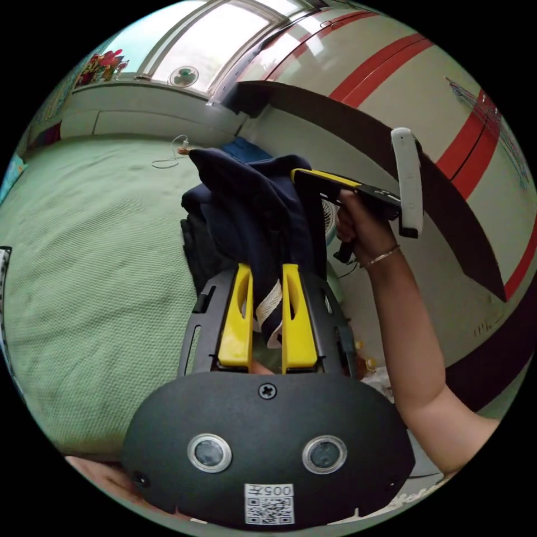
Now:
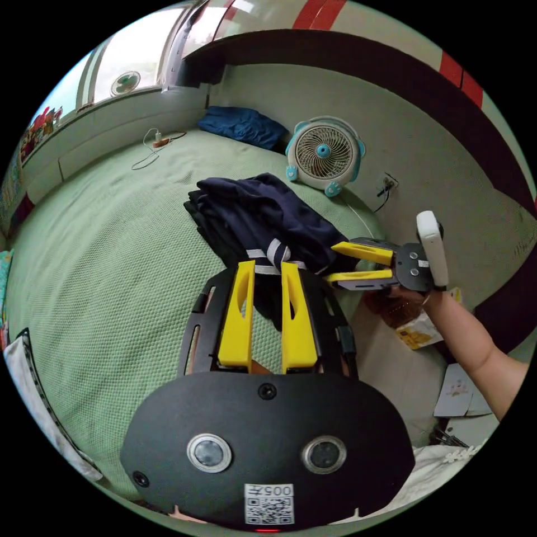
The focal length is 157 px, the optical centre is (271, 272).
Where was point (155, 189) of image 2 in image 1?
[162, 195]
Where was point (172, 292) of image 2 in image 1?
[145, 286]
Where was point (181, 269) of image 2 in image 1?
[159, 272]
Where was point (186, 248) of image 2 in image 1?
[169, 257]
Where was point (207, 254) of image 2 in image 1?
[183, 268]
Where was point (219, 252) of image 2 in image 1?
[193, 270]
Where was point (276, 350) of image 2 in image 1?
hidden
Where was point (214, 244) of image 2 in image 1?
[191, 263]
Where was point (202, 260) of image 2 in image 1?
[178, 272]
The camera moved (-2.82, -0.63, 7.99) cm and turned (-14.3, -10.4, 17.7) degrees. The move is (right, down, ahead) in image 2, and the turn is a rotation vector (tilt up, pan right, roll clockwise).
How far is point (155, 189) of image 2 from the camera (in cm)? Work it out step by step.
In image 1: (162, 195)
Lens distortion: too large to triangulate
Depth by eye ≈ 39.0 cm
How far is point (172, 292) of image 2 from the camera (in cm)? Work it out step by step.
In image 1: (145, 286)
Lens distortion: too large to triangulate
Depth by eye ≈ 25.3 cm
